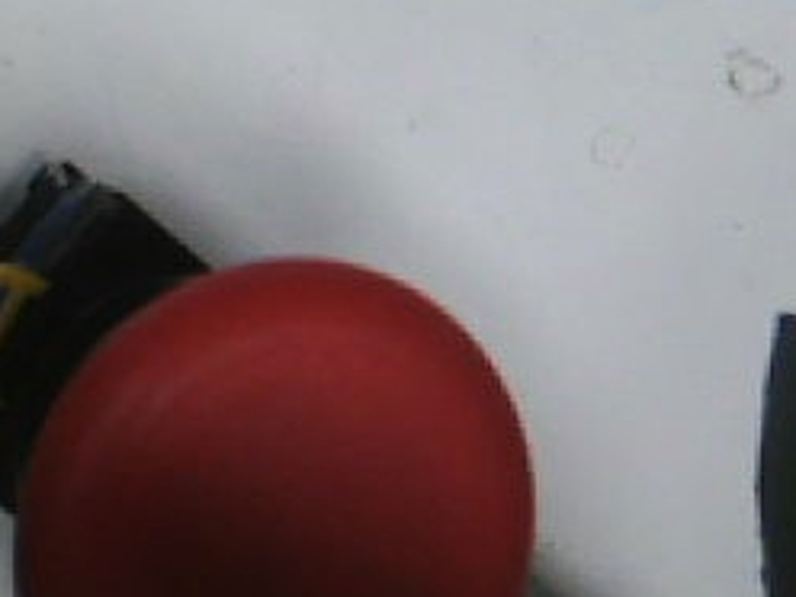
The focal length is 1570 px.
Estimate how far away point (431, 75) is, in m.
0.196
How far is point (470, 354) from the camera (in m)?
0.117
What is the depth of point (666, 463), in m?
0.210
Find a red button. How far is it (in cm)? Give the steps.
Pixel: (277, 502)
Endpoints: (20, 534), (531, 534)
Apparent size = 531 - 20 = 511 px
Actual size ≈ 3.8 cm
Depth = focal length * actual size / apparent size = 1570 * 3.8 / 511 = 11.7 cm
